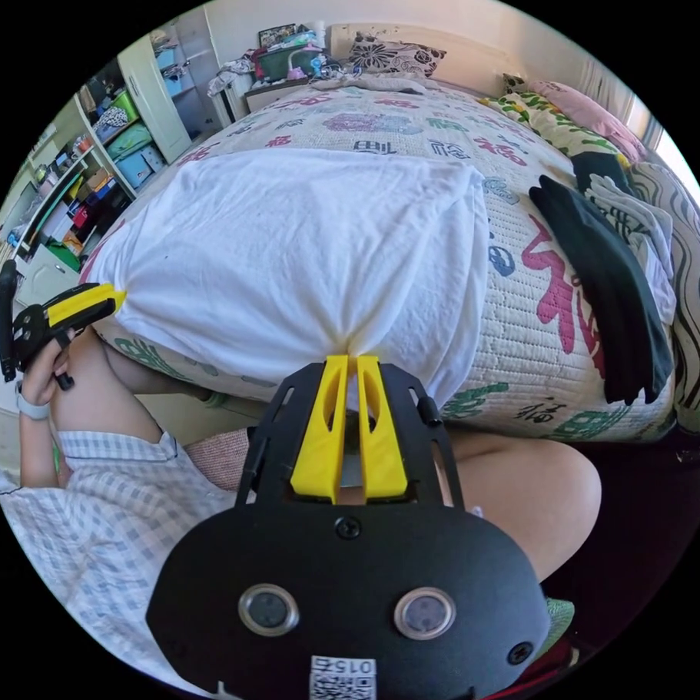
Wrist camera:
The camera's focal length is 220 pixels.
In camera coordinates, the spot at <459, 315> has a depth of 0.144 meters.
In camera coordinates, the spot at <486, 273> has a depth of 0.148 meters.
In camera coordinates, the spot at <276, 210> has a depth of 0.167 meters.
